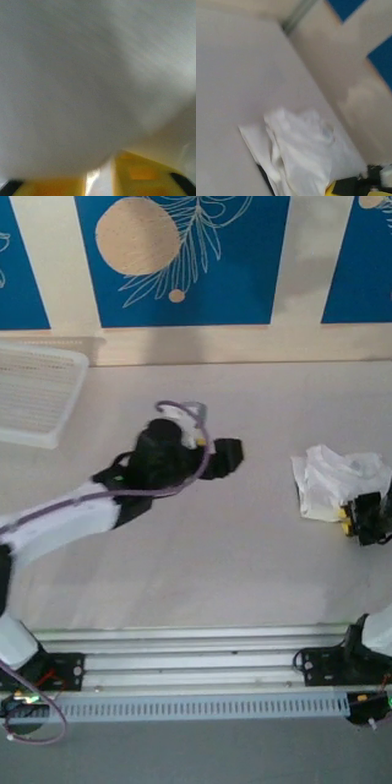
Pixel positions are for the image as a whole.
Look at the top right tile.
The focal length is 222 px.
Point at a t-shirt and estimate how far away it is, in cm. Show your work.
Position in the image: (302, 156)
Endpoints: (281, 108), (324, 190)
Apparent size = sqrt((324 - 281)^2 + (190 - 108)^2) = 93 px
Actual size: about 15.1 cm
Distance = focal length * actual size / apparent size = 222 * 15.1 / 93 = 36.0 cm
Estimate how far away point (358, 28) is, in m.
0.561
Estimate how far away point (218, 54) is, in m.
0.431
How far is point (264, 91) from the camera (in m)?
0.455
